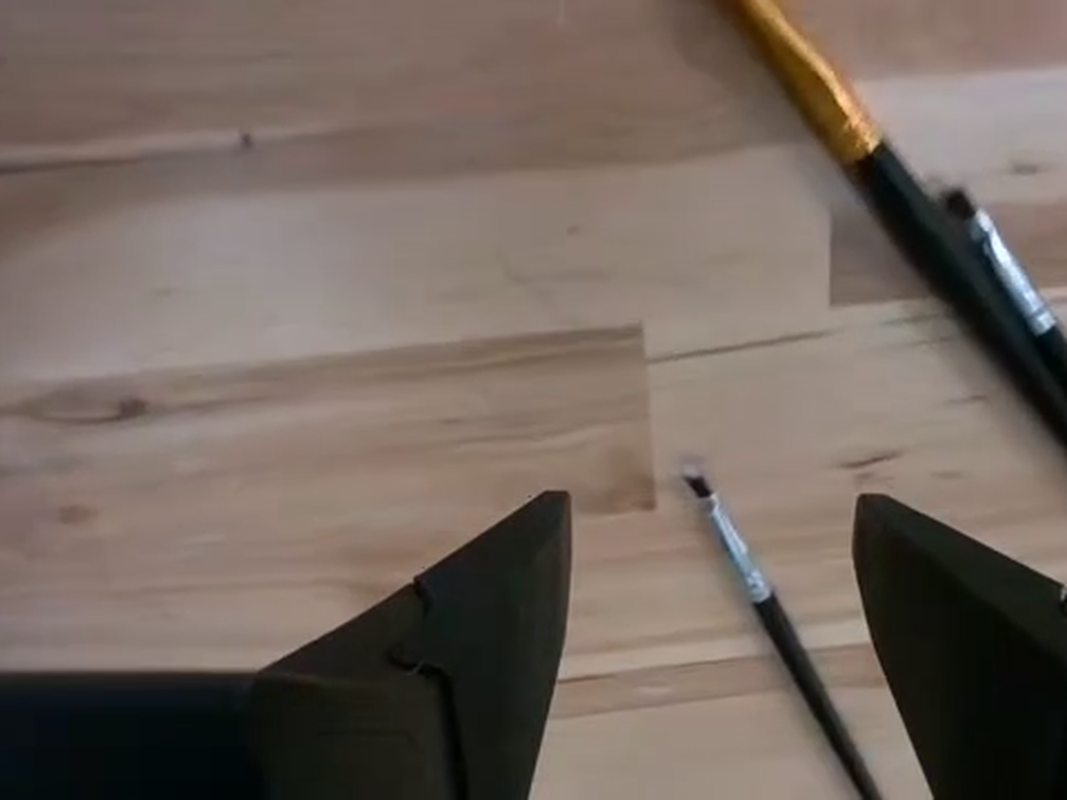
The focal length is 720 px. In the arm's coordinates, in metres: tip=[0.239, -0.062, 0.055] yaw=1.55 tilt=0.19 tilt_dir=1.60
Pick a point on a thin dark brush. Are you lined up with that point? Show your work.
Thin dark brush: pixel (783, 641)
Where the gripper would land: (638, 400)
Error right in the picture ≈ 0.041 m
Error up in the picture ≈ -0.072 m
Picture right, in the arm's axes = (cos(yaw), sin(yaw)) = (cos(1.55), sin(1.55)) = (0.021, 1.000)
Picture up, in the arm's axes = (-sin(yaw), cos(yaw)) = (-1.000, 0.021)
Move = error right × picture right + error up × picture up = 0.041 × (0.021, 1.000) + (-0.072) × (-1.000, 0.021) = (0.073, 0.039) m
New position = tip + move = (0.239, -0.062) + (0.073, 0.039) = (0.312, -0.023) m
Length of the move = √(0.073² + 0.039²) = 0.083 m
Lined up (within 0.02 m)? 0.083 ≥ 0.02, so no
